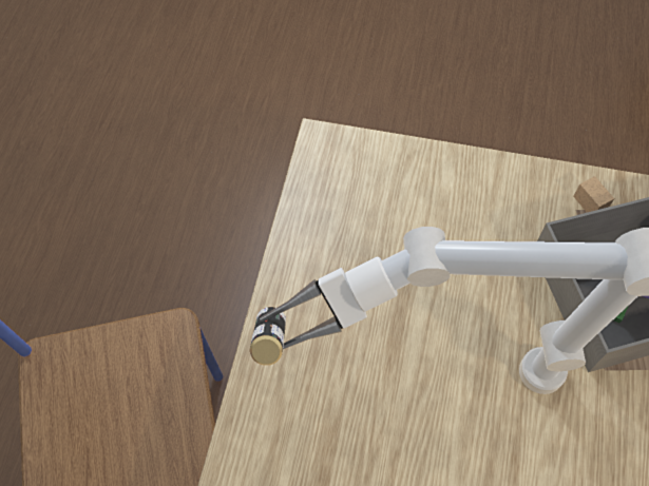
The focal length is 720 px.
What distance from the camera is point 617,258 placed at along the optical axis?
1.02 meters

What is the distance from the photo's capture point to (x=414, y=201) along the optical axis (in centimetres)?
167.3

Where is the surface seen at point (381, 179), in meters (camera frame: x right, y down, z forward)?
(0.136, -0.150, 1.704)

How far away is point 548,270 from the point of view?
3.501 ft

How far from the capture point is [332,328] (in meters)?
1.20

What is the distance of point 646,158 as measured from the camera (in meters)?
2.45

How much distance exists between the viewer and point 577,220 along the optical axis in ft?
4.99

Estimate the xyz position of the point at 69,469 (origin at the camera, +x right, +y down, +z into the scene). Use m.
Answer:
(-0.549, 0.488, 1.539)

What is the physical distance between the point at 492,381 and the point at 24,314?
147.6 cm

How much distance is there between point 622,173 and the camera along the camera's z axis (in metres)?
1.70

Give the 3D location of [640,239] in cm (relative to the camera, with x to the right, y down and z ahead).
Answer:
(44.8, -0.5, 100.8)

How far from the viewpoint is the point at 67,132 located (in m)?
2.55

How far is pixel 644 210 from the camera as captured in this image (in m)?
1.56
